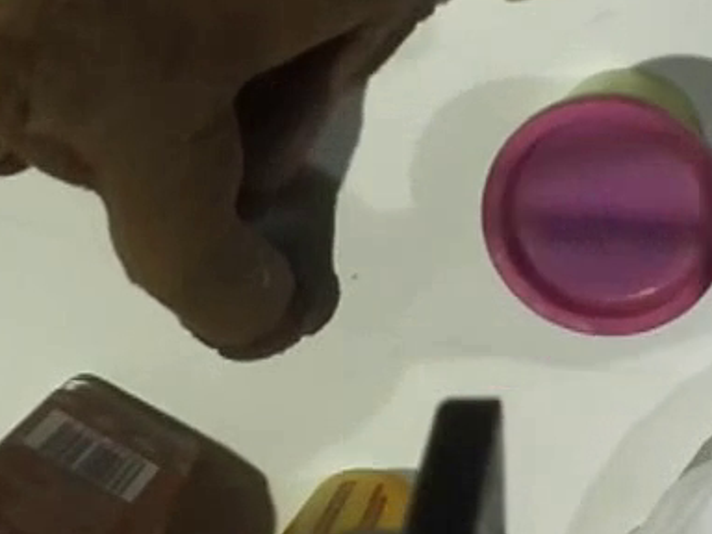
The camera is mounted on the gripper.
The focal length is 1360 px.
> How far off is the spot at (336, 99) from whoever took this picture? Round it. Write numbers in words.
Twelve inches.
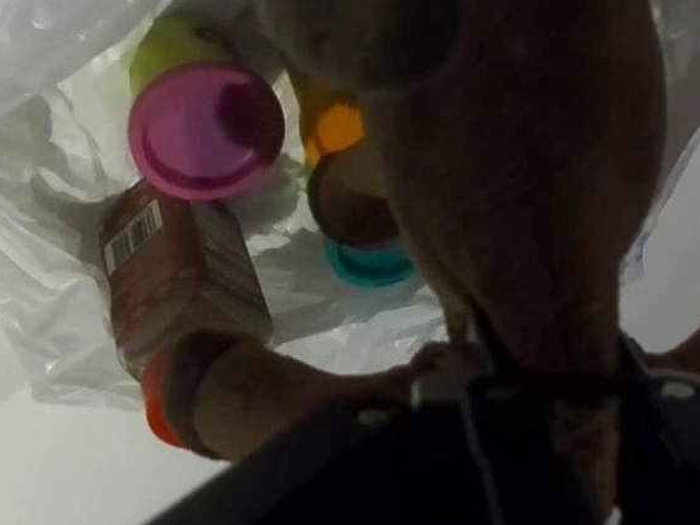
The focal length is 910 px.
> How far off is the spot at (82, 29) from whoever took this picture? Round it. Write numbers in words.
Eleven inches.
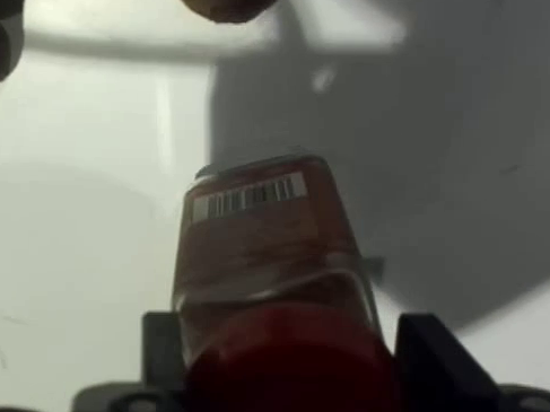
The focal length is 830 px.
> How far off is the spot at (341, 272) from whoever took this picture? Round it. Write numbers in words.
Seven inches.
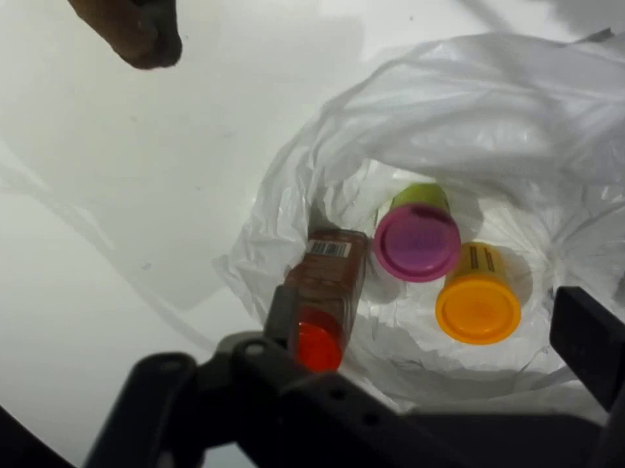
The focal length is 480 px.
> How far off is the spot at (20, 67) from whoever took this picture? Round it. Write numbers in words.
Thirteen inches.
